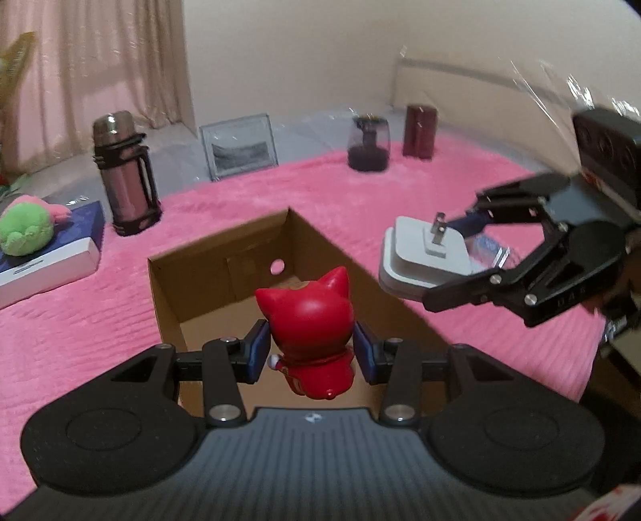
The camera is separated from the spot at (470,252) by 53.0 cm.
Of the spot at (460,93) and the spot at (351,215), the more remote from the camera is the spot at (460,93).
The spot at (503,318) is at a depth of 39.7 cm.
The distance of the spot at (311,172) from the spot at (503,318) is about 61.7 cm.
Of the spot at (251,95) and the spot at (395,397), the lower depth value goes to the spot at (395,397).
